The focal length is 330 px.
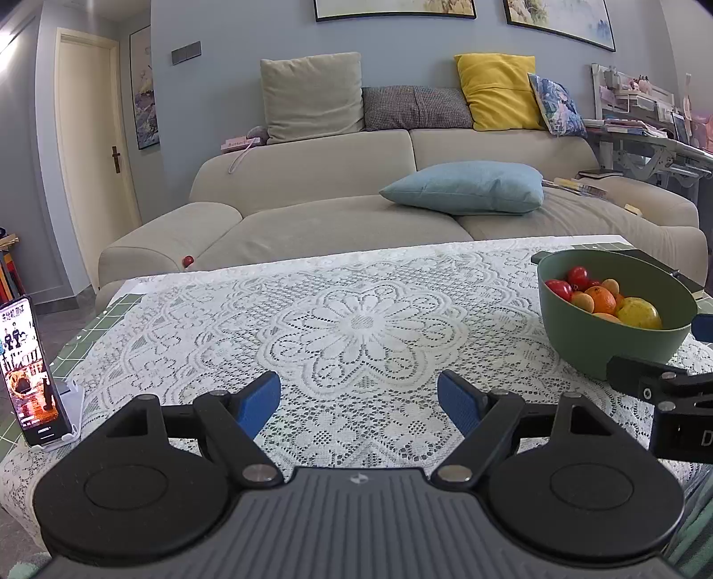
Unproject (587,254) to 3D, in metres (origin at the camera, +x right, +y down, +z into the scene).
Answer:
(0.292, -0.055, 0.348)

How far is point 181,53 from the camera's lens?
46.33 inches

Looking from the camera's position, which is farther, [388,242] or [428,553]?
[388,242]

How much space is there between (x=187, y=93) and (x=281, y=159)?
69.6 cm

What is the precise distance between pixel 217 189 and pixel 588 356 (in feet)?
4.699

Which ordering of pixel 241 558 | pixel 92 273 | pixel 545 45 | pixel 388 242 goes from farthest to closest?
1. pixel 92 273
2. pixel 545 45
3. pixel 388 242
4. pixel 241 558

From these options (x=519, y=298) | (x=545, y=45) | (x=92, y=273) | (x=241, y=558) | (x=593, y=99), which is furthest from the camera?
(x=92, y=273)

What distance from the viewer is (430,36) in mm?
1210

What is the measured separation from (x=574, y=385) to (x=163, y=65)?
79.38 inches

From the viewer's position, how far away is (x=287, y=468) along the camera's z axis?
0.229 meters

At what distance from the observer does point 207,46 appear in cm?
117.8

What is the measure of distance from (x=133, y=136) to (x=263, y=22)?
72.45 inches

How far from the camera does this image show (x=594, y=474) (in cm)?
4.9

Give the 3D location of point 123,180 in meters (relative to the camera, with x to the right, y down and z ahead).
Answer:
(-2.102, -1.045, 2.290)

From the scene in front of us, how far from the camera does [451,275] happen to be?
51.7 centimetres

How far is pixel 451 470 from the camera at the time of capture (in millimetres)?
61

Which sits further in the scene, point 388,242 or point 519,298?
point 388,242

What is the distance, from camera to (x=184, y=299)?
0.551 meters

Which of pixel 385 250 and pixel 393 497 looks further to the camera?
pixel 385 250

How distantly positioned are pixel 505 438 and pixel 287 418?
0.243 m

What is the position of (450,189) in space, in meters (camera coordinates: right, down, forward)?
(0.244, -0.289, 0.830)

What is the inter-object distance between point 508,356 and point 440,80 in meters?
1.494

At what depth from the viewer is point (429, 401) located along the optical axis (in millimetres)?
285
